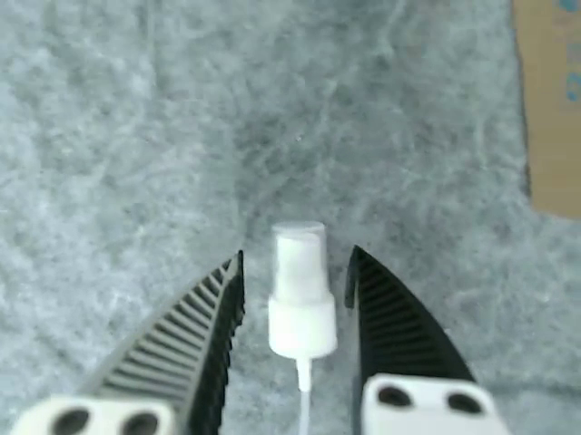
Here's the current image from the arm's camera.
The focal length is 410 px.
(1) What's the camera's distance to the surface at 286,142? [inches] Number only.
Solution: 5.6
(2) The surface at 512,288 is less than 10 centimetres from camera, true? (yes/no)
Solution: No
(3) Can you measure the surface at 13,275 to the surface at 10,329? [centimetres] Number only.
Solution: 2.2
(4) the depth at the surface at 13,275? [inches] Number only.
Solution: 6.0
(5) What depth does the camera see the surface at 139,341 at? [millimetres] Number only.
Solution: 93
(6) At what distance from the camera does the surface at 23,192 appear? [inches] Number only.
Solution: 5.8
